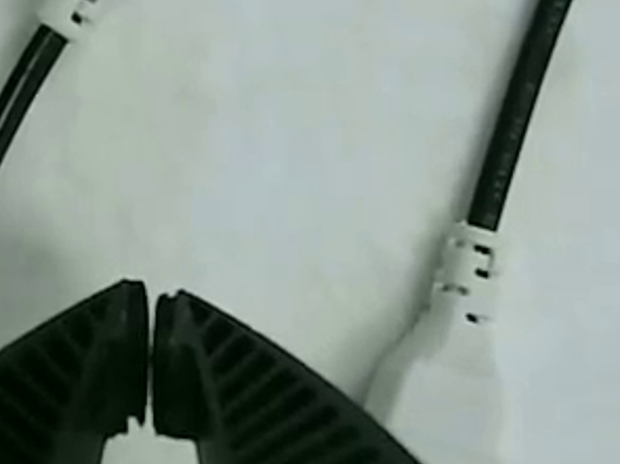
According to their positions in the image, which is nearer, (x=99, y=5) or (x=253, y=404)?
(x=253, y=404)

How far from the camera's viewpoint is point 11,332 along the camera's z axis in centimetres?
14.5

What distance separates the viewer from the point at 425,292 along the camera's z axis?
0.165 meters

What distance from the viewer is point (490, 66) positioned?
0.166m

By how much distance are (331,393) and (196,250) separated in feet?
0.177

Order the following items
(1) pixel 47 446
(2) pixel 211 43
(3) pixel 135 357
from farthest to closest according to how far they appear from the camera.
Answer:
(2) pixel 211 43
(3) pixel 135 357
(1) pixel 47 446

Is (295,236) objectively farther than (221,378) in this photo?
Yes

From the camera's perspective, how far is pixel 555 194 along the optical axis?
171 millimetres

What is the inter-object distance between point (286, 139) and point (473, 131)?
3.2cm

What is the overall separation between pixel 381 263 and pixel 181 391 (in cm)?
5.5

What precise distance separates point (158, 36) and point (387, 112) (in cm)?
4.0

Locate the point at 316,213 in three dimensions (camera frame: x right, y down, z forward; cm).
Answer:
(0.1, -0.3, 15.8)

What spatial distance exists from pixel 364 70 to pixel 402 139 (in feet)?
0.043

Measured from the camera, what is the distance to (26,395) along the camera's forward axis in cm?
10.1

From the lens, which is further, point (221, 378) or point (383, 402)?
point (383, 402)

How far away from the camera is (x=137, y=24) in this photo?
14.8 centimetres

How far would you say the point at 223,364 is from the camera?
111 millimetres

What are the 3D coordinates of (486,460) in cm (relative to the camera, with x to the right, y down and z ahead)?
(2.8, 3.6, 16.0)

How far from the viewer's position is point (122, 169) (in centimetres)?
14.9

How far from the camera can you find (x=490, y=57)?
0.166 m

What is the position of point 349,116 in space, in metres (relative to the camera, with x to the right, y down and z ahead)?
(0.007, -0.019, 0.159)

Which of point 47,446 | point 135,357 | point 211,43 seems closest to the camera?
point 47,446
